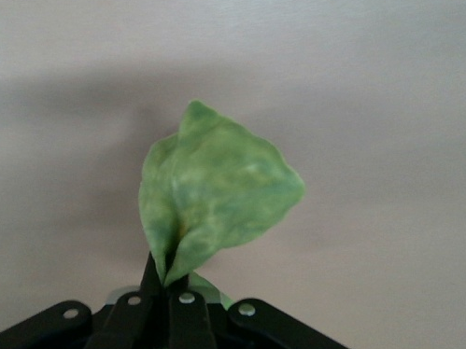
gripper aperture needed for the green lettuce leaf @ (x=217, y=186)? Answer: 63 mm
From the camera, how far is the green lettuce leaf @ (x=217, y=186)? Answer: 146 mm
